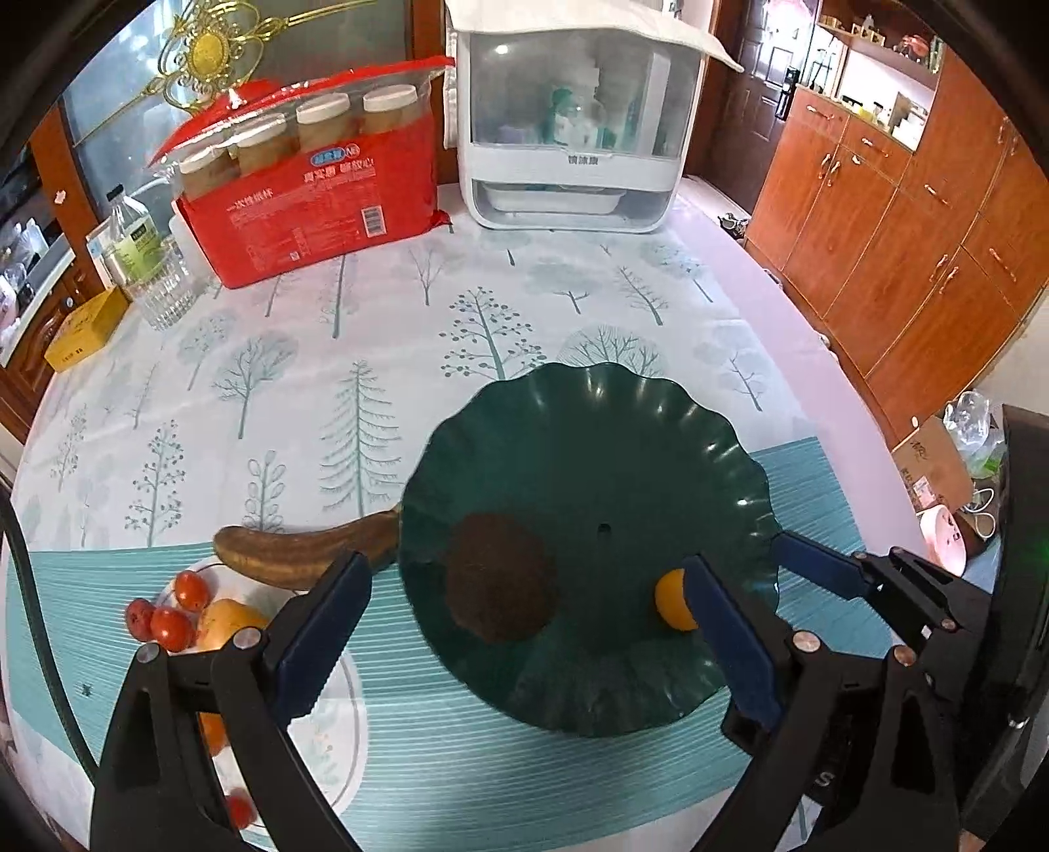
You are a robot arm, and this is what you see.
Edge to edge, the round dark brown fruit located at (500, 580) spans 53 millimetres.
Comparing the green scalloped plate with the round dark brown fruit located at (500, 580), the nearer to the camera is the round dark brown fruit.
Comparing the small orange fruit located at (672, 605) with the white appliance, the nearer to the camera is the small orange fruit.
